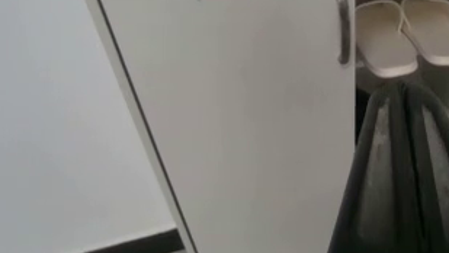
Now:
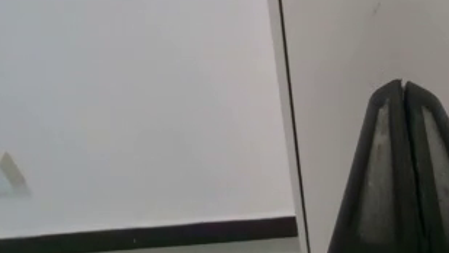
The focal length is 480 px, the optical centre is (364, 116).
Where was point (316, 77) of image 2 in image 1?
[153, 71]
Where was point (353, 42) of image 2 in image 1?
[183, 32]
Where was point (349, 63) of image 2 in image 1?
[184, 52]
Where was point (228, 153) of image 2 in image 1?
[101, 174]
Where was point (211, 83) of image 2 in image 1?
[65, 104]
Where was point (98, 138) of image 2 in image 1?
out of view
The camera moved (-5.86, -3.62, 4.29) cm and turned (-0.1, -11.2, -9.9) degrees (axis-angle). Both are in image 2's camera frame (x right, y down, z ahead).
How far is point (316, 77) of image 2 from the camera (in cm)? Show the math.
In image 1: (153, 71)
Lens distortion: small
Without the rotation = (153, 71) rotated by (0.1, 11.2, 9.9) degrees = (267, 47)
Shift in x = 267 - 316 = -49 px
Pixels from centre = 267 - 364 = -97 px
Depth = (focal length · move right - pixels from centre · move ahead) / shift = (480 · (-5.86) - (-97) · 4.29) / (-49) = (-2812.8 - (-416.13)) / (-49) = -2396.67 / (-49) = 48.9 cm
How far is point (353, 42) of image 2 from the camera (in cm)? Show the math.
In image 1: (183, 32)
Lens distortion: small
Without the rotation = (183, 32) rotated by (0.1, 11.2, 9.9) degrees = (300, 15)
Shift in x = 300 - 353 = -53 px
Pixels from centre = 300 - 364 = -64 px
Depth = (focal length · move right - pixels from centre · move ahead) / shift = (480 · (-5.86) - (-64) · 4.29) / (-53) = (-2812.8 - (-274.56)) / (-53) = -2538.24 / (-53) = 47.9 cm
